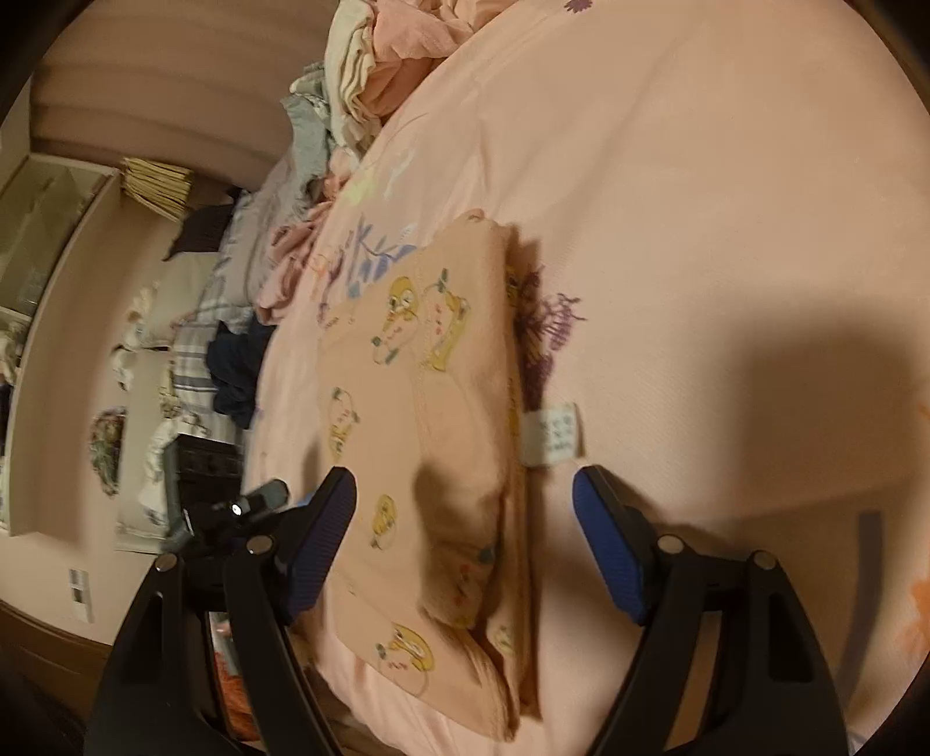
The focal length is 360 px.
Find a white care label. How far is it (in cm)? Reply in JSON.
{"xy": [551, 434], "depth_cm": 12.4}
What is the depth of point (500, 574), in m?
0.110
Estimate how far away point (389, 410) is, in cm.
17.1
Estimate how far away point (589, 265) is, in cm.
12.5
